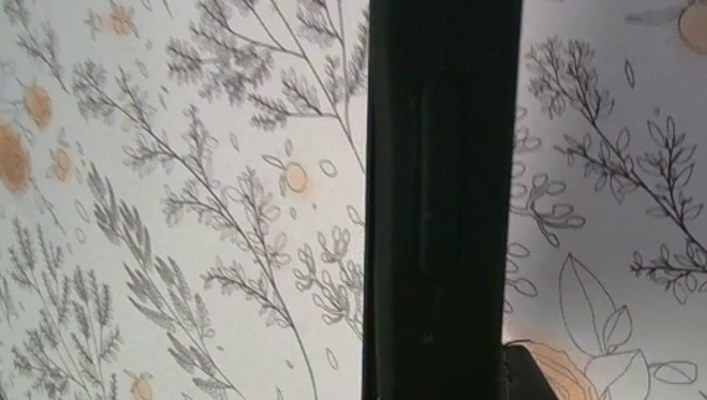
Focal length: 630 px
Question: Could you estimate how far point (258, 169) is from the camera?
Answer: 20.9 cm

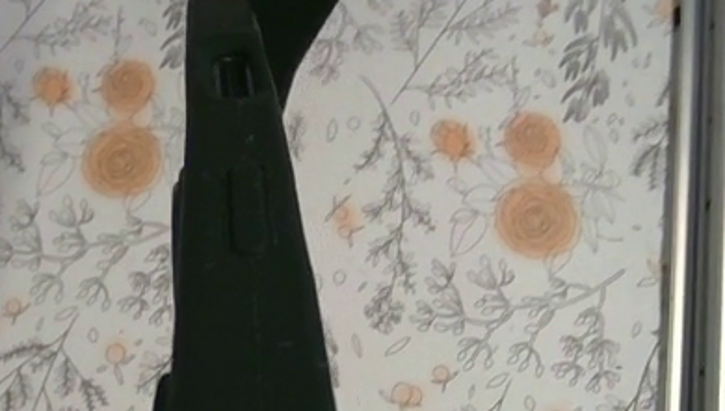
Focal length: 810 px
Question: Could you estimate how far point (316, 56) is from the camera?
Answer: 41.9 cm

